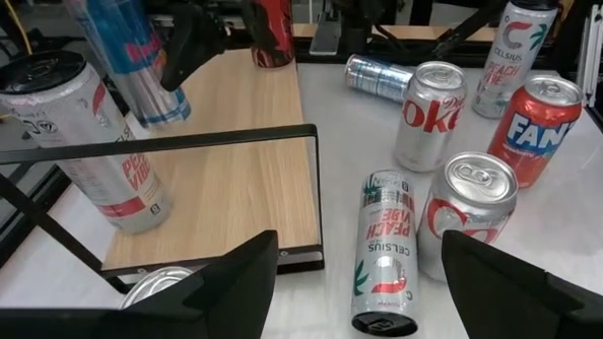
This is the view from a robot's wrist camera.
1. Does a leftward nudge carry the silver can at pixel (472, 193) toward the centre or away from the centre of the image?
Toward the centre.
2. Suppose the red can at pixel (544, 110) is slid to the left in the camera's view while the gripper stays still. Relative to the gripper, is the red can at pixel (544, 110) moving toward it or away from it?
Toward it.
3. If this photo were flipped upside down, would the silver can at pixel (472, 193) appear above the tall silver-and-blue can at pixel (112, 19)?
Yes.
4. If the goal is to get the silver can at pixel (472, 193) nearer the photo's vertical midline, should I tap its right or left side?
Right.
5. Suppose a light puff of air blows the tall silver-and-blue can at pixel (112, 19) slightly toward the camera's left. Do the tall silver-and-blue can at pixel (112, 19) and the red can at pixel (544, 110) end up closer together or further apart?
Further apart.
